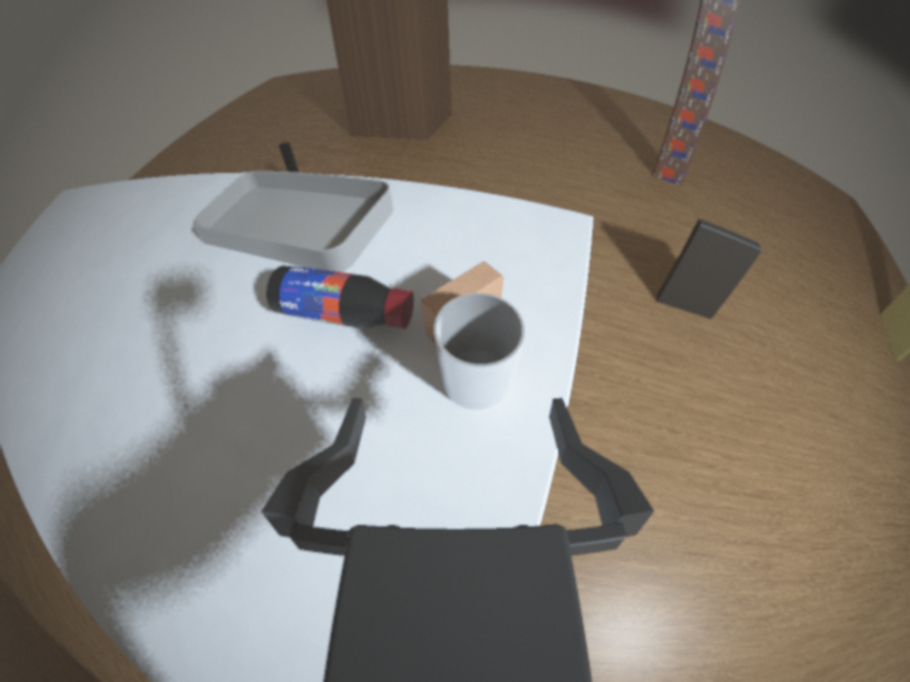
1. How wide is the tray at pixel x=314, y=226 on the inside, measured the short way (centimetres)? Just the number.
11.5
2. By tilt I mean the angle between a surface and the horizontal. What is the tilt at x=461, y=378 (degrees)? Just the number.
89
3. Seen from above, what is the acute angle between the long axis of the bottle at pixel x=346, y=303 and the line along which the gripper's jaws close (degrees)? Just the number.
13
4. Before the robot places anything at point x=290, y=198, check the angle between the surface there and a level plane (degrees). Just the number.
1
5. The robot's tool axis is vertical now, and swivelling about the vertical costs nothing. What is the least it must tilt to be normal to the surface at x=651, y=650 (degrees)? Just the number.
0
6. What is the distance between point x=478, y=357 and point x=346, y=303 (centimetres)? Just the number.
10.6
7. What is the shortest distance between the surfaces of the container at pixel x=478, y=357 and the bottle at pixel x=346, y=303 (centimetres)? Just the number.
3.9
